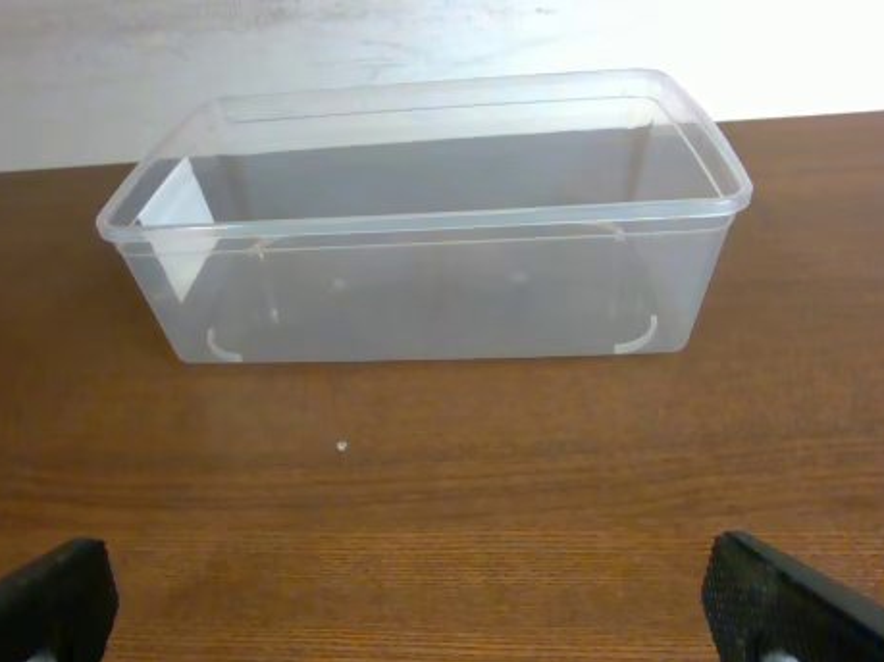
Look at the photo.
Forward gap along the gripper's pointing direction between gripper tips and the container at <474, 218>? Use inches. Close to 8.5 inches.
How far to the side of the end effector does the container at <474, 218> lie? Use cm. 2.9 centimeters right, approximately.
